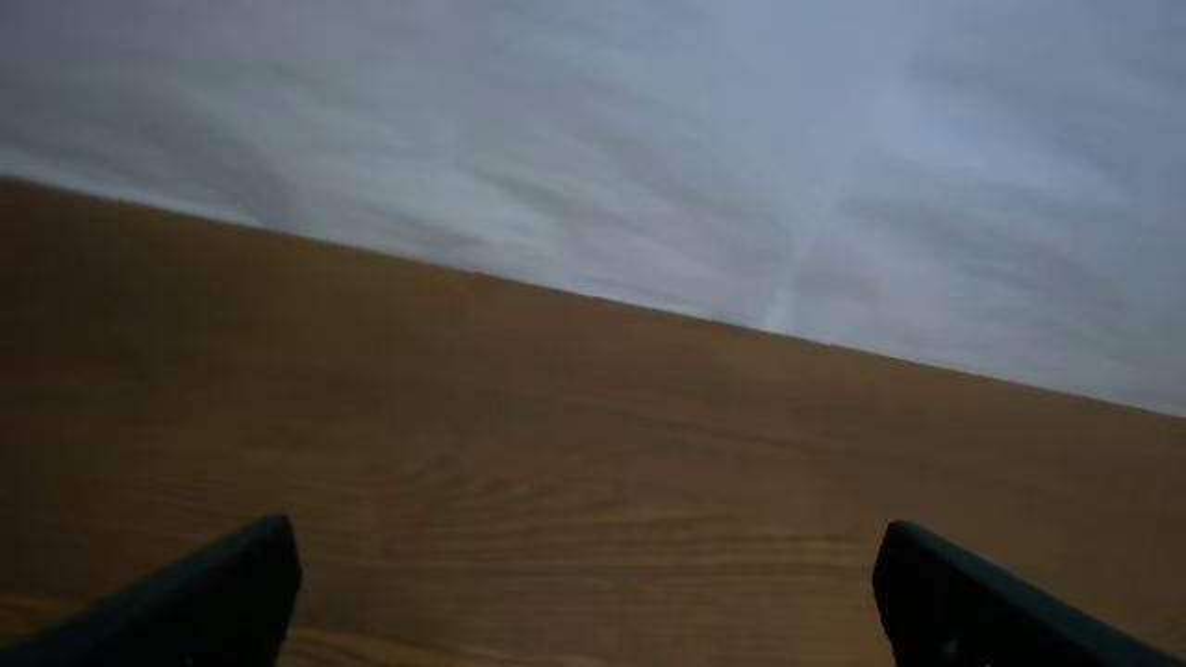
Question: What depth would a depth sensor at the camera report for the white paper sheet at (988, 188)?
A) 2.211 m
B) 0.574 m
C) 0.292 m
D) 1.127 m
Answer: B

